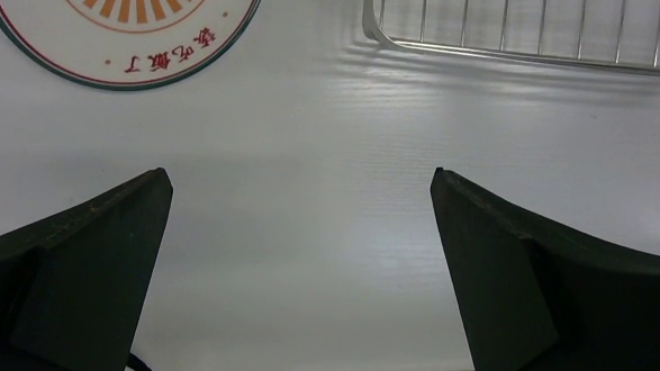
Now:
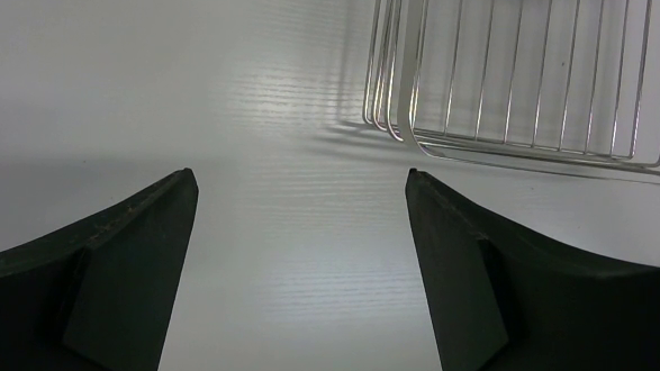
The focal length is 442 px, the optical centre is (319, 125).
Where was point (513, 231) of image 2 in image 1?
on the gripper
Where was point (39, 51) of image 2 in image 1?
out of view
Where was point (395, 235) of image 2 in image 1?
[421, 164]
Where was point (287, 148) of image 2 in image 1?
[300, 74]
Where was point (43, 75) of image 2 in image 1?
[76, 14]
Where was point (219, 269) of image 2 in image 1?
[239, 191]
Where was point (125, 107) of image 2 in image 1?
[145, 39]
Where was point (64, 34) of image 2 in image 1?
out of view
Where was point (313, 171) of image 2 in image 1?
[328, 96]
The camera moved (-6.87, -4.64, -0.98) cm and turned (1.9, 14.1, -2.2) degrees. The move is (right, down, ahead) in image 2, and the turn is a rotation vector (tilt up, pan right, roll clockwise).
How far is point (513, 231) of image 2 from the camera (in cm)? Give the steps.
Match in image 1: it moves with the camera, so can't triangulate
Depth by eye ~ 9.1 cm
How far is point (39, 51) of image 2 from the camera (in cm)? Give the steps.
Match in image 1: out of view, so can't triangulate
Depth by eye ~ 27.3 cm
